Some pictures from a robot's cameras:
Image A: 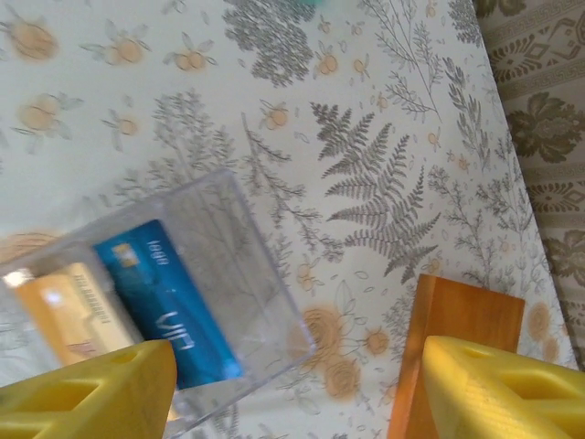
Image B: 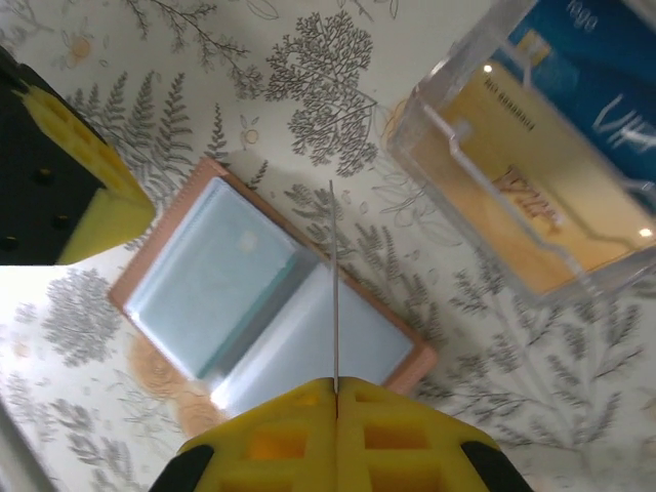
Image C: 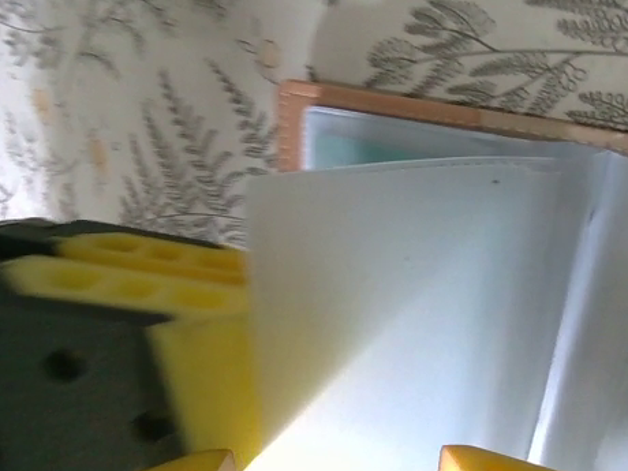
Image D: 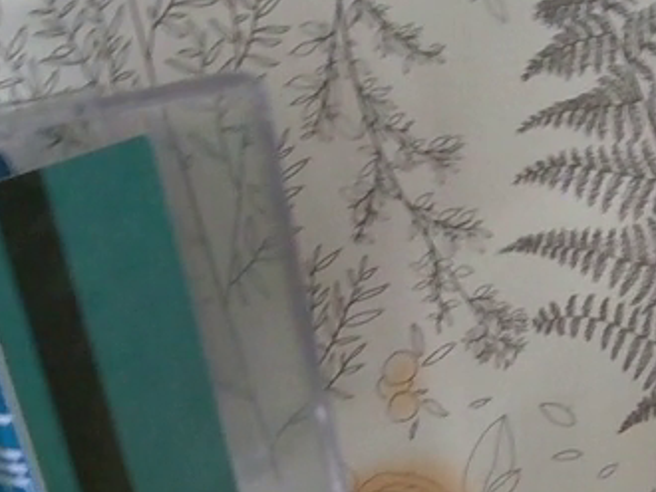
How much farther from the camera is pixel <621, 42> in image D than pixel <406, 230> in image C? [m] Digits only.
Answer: 0.095
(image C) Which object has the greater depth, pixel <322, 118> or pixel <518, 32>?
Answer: pixel <322, 118>
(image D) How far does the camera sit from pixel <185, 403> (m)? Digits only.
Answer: 0.139
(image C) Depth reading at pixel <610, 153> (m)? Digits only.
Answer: 0.095
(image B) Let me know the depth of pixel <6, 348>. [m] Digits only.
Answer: 0.258
